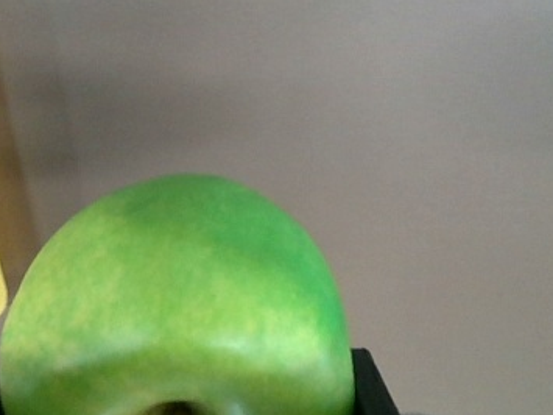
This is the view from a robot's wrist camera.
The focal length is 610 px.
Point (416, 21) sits 352 mm from the camera.
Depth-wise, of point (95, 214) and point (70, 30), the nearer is point (95, 214).
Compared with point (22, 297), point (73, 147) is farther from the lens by 272 mm.
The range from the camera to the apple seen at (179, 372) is 111 mm.
